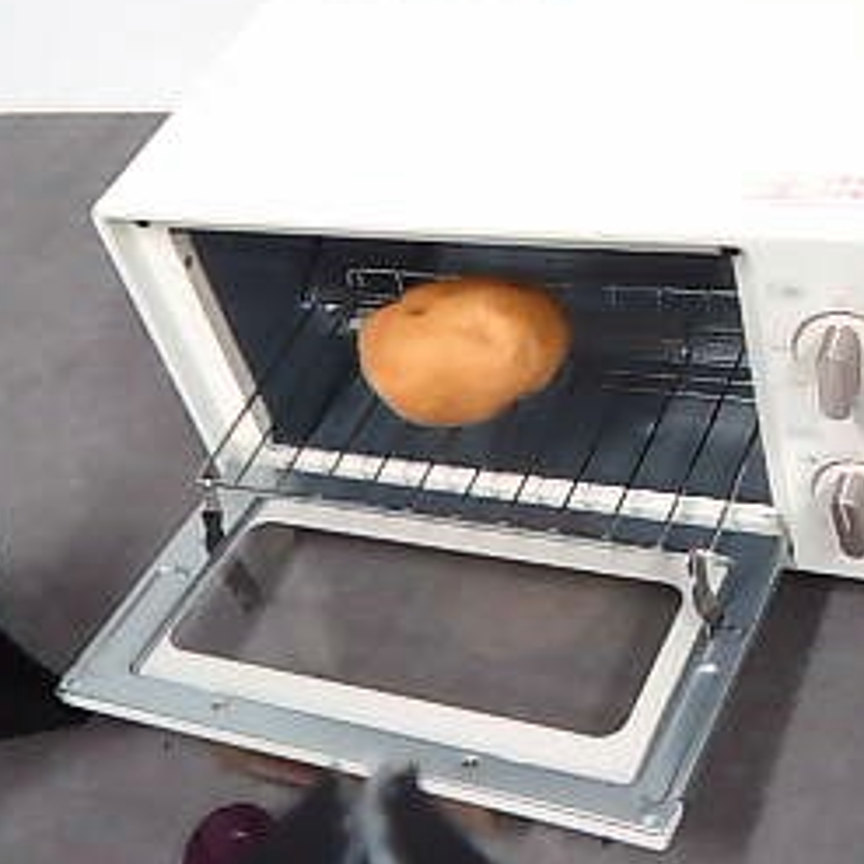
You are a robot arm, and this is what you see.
The brown-orange potato measures 64 millimeters across.
In the real scene, the brown-orange potato located at [463, 348] and the cream-white oven located at [631, 54] are separated by 138 millimeters, point to point.
From the lens, the cream-white oven is about 647 millimeters away.
At full length, the brown-orange potato measures close to 91 millimeters.
